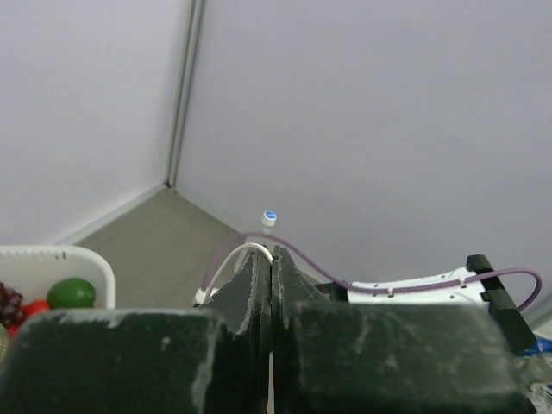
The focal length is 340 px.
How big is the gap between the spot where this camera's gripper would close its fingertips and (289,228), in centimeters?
82.6

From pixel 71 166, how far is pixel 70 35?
268 millimetres

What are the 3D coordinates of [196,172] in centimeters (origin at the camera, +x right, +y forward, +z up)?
(-24.7, 103.8, 11.0)

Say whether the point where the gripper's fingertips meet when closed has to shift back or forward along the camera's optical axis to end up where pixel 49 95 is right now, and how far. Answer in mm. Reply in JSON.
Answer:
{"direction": "forward", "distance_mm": 448}

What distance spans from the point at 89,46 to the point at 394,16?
56.9cm

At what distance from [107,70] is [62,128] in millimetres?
147

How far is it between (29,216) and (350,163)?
70.5 cm

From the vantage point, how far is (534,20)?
549 millimetres

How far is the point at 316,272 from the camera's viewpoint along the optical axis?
980mm

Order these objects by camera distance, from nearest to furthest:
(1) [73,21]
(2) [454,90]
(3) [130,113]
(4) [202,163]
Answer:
(1) [73,21]
(2) [454,90]
(3) [130,113]
(4) [202,163]

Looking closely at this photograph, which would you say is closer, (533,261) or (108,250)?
(533,261)

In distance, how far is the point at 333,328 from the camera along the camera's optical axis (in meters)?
0.033

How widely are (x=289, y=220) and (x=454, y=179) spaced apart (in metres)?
0.432

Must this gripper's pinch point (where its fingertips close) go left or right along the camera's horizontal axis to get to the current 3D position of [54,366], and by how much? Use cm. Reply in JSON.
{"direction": "left", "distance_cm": 1.7}

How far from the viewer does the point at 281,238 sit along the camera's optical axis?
1004mm

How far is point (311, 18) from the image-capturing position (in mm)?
695

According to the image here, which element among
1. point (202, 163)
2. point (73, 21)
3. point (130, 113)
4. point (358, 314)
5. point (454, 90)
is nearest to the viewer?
point (358, 314)

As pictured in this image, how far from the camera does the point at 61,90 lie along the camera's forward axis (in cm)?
61.4

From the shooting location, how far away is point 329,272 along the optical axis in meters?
0.981

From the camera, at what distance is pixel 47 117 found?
0.617 meters

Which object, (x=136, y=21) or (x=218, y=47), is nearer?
(x=136, y=21)

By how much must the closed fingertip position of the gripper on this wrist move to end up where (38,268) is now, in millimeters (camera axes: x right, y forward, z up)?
(-433, 464, -91)

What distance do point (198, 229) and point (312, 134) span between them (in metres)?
0.417

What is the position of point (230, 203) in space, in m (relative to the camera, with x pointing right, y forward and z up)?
(-0.140, 1.032, 0.017)

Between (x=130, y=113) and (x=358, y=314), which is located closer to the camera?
(x=358, y=314)

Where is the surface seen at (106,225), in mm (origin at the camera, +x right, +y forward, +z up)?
(-442, 874, -43)

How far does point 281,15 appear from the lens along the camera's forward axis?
2.359ft
